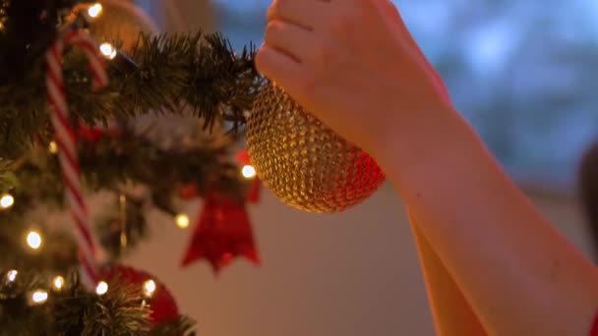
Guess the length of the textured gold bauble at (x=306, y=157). It measures roughly 7.9 centimetres.
